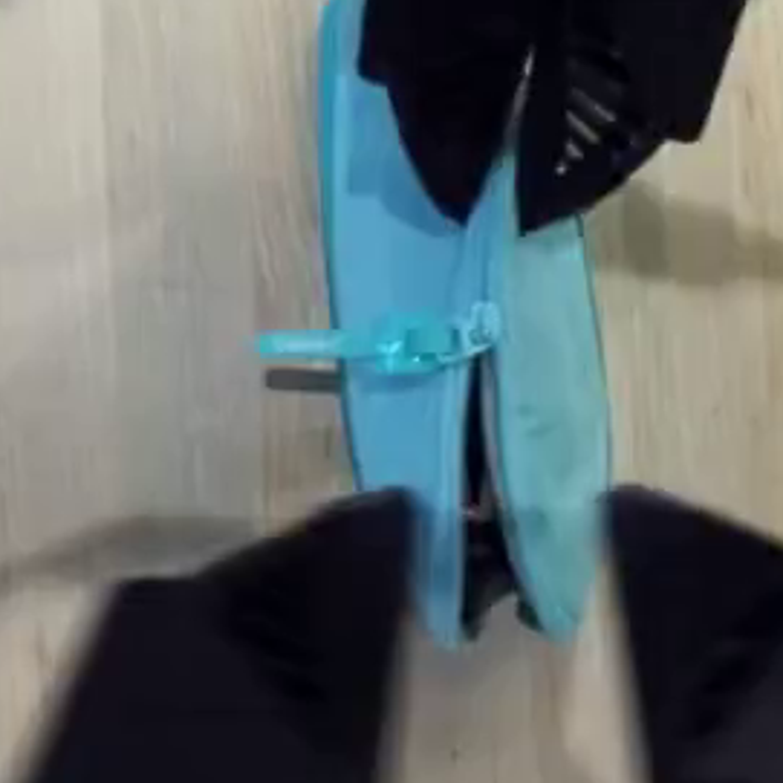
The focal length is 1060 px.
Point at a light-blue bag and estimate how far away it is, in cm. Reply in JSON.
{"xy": [455, 299], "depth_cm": 30.0}
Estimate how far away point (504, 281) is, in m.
0.292
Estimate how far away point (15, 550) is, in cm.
34.5
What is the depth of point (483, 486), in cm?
30.5
